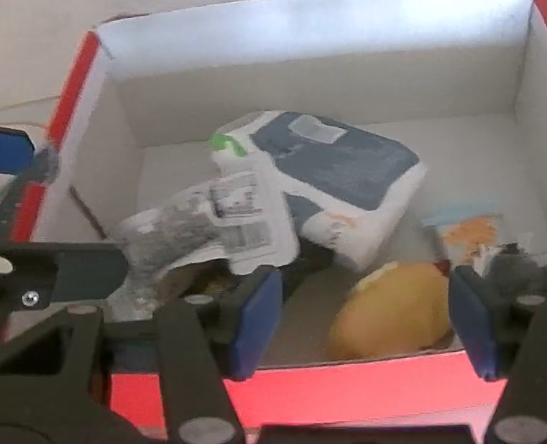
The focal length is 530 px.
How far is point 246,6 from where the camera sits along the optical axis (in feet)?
0.970

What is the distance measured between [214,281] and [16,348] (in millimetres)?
172

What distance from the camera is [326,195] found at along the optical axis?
0.952 ft

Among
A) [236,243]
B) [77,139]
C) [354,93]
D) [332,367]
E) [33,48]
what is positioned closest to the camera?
[332,367]

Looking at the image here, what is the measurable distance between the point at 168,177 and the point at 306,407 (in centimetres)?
20.1

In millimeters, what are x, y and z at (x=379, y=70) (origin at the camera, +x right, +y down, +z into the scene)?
(67, -97, 330)

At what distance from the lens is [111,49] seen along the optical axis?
1.039 feet

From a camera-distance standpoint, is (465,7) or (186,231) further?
(465,7)

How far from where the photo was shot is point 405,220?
1.053 feet

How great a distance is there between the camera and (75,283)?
0.499 ft

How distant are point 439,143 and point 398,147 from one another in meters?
0.055

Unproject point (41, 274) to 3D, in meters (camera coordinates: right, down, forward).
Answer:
(-0.065, 0.016, 0.140)

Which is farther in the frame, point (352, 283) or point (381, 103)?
point (381, 103)

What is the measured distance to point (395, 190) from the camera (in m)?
0.284

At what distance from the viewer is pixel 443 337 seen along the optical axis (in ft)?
0.806

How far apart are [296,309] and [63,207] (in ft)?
0.441

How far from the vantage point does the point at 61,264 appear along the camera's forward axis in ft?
0.481
